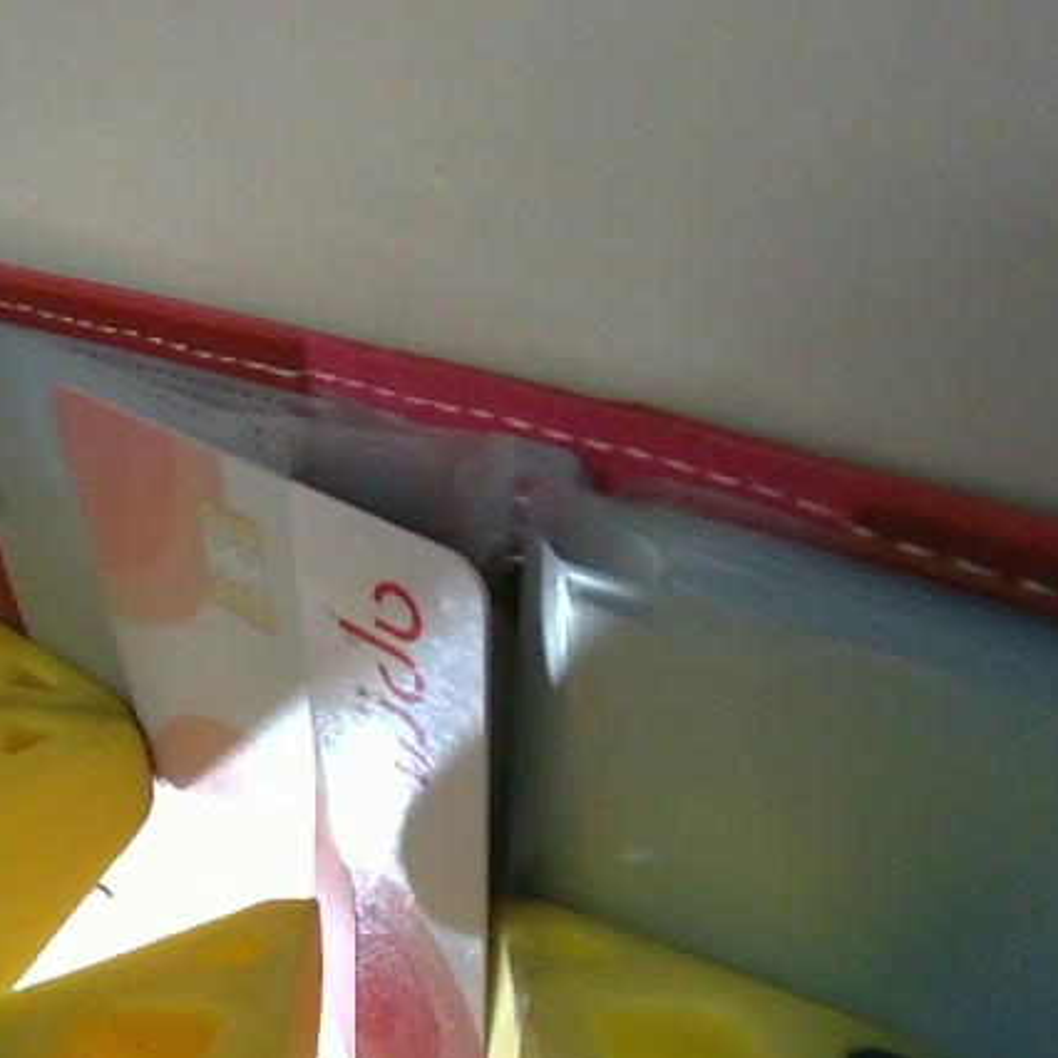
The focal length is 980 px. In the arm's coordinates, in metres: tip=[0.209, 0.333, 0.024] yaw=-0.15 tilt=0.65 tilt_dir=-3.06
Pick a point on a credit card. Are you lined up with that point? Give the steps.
Credit card: at (371, 721)
Spot straight below the gripper: (404, 944)
Offset right in the picture ≈ -0.004 m
Offset up in the picture ≈ 0.026 m
Picture right, in the arm's axes = (cos(yaw), sin(yaw)) = (cos(-0.15), sin(-0.15)) = (0.989, -0.149)
Picture up, in the arm's axes = (-sin(yaw), cos(yaw)) = (0.149, 0.989)
Move = offset right * picture right + offset up * picture up = -0.004 * (0.989, -0.149) + 0.026 * (0.149, 0.989) = (0.000, 0.026) m
Target = tip + move = (0.209, 0.333) + (0.000, 0.026) = (0.209, 0.359) m
Length of the move = sqrt(0.000^2 + 0.026^2) = 0.026 m
Lined up (within 0.02 m)? 0.026 >= 0.02, so no
